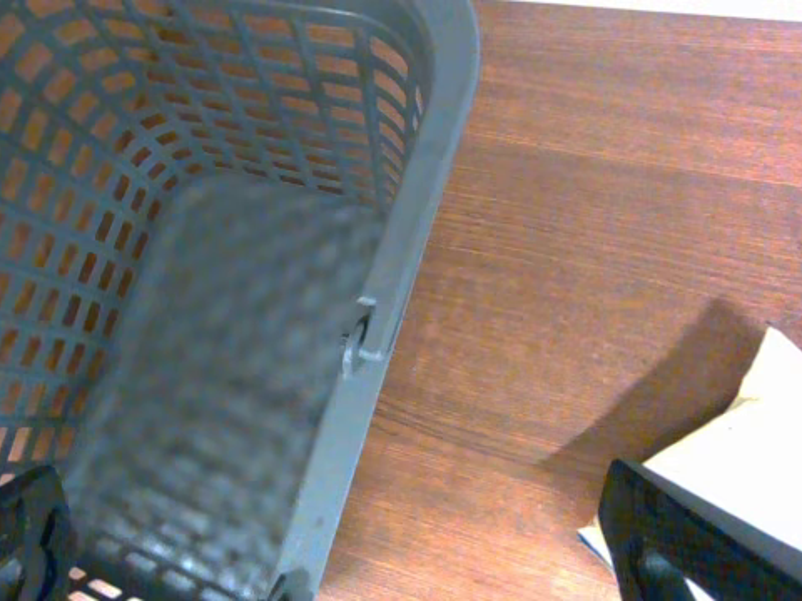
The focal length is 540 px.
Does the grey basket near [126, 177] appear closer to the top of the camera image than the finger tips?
Yes.
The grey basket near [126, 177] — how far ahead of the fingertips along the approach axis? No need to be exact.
38 cm more.
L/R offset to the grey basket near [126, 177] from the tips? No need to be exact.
It comes to 18 cm left.
